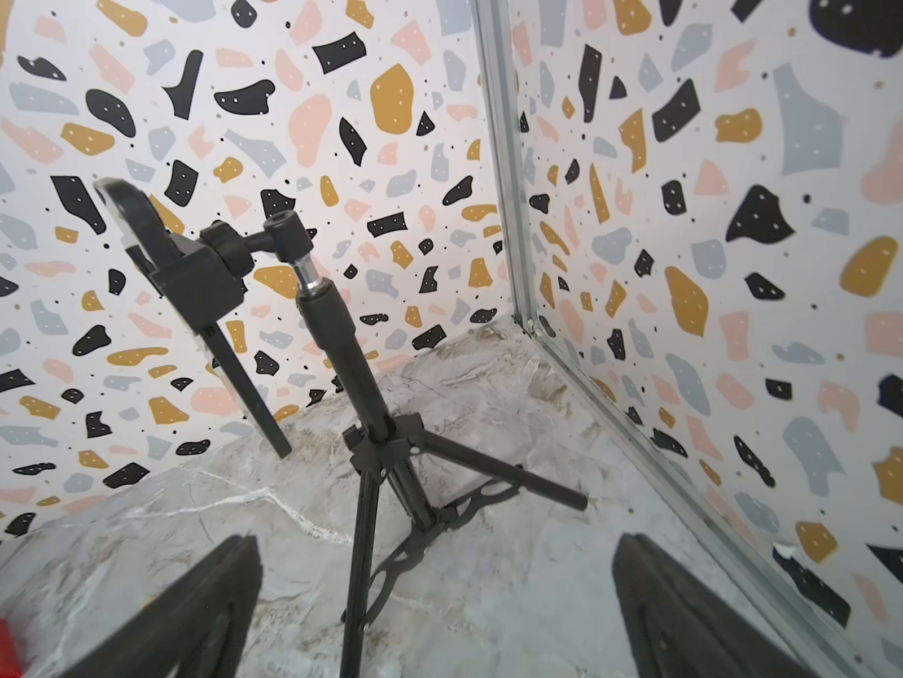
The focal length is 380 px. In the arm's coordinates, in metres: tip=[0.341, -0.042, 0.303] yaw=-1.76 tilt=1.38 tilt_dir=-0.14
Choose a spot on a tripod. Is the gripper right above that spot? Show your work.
Tripod: at (369, 457)
Going straight down, the gripper lands: below the image
Offset right in the image ~ -0.091 m
Offset up in the image ~ 0.132 m
Image right, in the arm's axes = (cos(yaw), sin(yaw)) = (cos(-1.76), sin(-1.76)) = (-0.188, -0.982)
Image up, in the arm's axes = (-sin(yaw), cos(yaw)) = (0.982, -0.188)
Move = offset right * image right + offset up * image up = -0.091 * (-0.188, -0.982) + 0.132 * (0.982, -0.188) = (0.147, 0.065) m
Goal = tip + move = (0.341, -0.042) + (0.147, 0.065) = (0.488, 0.023) m
Distance to move = sqrt(0.147**2 + 0.065**2) = 0.161 m
Lined up (within 0.02 m)? 0.161 >= 0.02, so no
